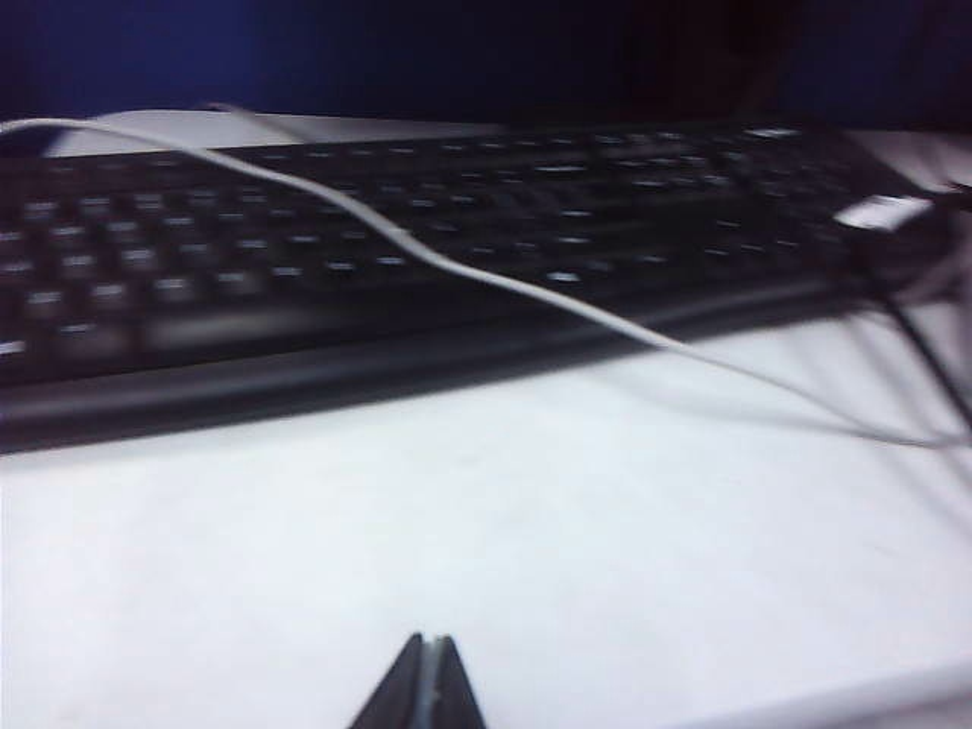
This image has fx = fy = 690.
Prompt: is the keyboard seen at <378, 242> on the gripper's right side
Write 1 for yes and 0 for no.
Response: 0

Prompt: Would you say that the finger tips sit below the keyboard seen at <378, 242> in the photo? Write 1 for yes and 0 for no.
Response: 1

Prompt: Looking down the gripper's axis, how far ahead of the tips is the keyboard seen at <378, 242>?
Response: about 19.2cm

